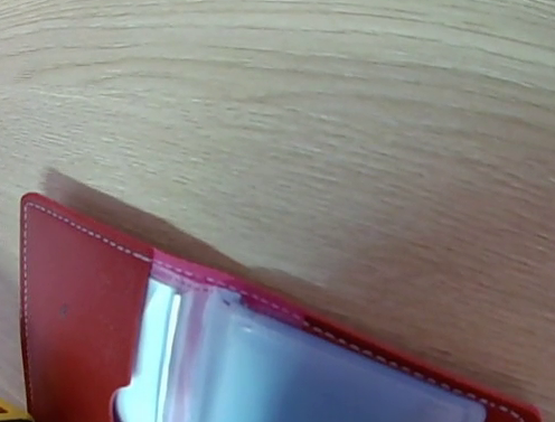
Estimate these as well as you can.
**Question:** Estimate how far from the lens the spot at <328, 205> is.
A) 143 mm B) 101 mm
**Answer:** B) 101 mm

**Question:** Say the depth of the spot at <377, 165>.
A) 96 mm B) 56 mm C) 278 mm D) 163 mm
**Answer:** A) 96 mm

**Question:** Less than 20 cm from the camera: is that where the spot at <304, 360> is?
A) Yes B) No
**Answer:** A) Yes

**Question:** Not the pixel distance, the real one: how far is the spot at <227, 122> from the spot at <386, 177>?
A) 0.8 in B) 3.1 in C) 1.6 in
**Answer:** C) 1.6 in

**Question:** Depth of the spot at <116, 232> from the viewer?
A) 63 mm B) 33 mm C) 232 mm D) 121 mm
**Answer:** D) 121 mm

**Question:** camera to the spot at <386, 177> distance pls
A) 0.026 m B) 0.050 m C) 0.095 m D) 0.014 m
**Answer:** C) 0.095 m

